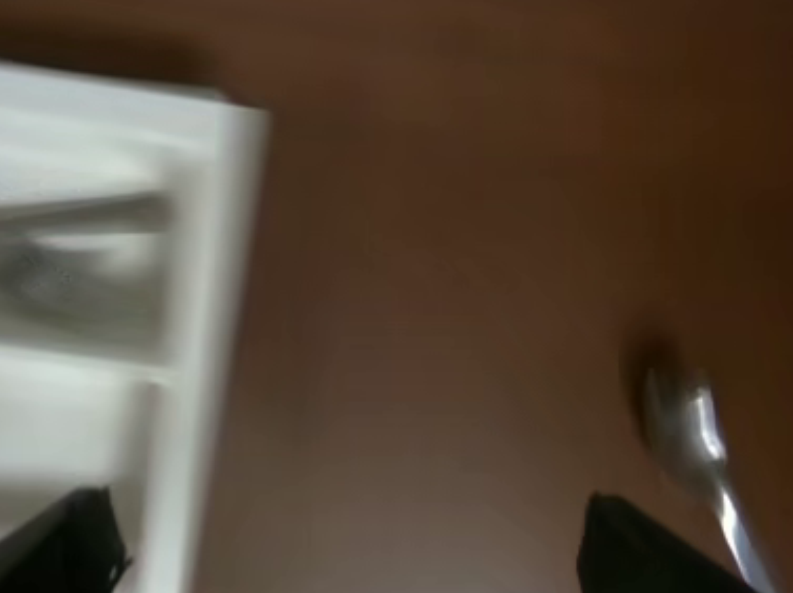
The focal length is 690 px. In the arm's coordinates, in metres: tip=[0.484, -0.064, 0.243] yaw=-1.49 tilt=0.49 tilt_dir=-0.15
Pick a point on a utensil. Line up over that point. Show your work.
Utensil: pixel (28, 268)
Going straight down, the gripper lands at: (284, 366)
Gap right in the image ≈ -0.121 m
Gap up in the image ≈ 0.047 m
Image right, in the arm's axes = (cos(yaw), sin(yaw)) = (cos(-1.49), sin(-1.49)) = (0.081, -0.997)
Image up, in the arm's axes = (-sin(yaw), cos(yaw)) = (0.997, 0.081)
Move = gap right × image right + gap up × image up = -0.121 × (0.081, -0.997) + 0.047 × (0.997, 0.081) = (0.037, 0.124) m
Goal = tip + move = (0.484, -0.064) + (0.037, 0.124) = (0.521, 0.060) m
Length of the move = √(0.037² + 0.124²) = 0.129 m
Lined up to begin with (within 0.02 m)? 0.129 ≥ 0.02, so no
